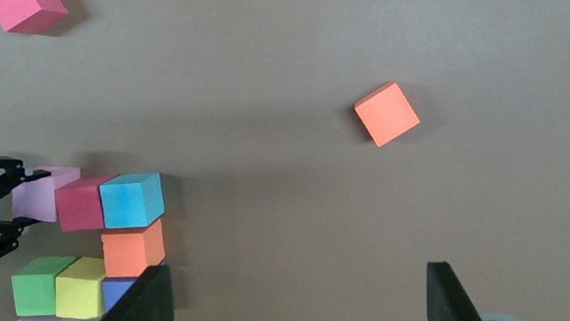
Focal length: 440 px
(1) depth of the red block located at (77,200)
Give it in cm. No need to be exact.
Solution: 58 cm or so.
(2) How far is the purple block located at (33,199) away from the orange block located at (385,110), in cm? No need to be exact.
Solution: About 48 cm, straight-line.
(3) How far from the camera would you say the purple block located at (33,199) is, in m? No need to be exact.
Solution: Roughly 0.57 m from the viewpoint.
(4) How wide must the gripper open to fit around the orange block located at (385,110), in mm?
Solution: About 59 mm across.
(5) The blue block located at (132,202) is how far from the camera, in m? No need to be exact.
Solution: About 0.58 m from the camera.
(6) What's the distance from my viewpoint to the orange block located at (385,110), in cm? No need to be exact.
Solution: Maybe 55 cm.
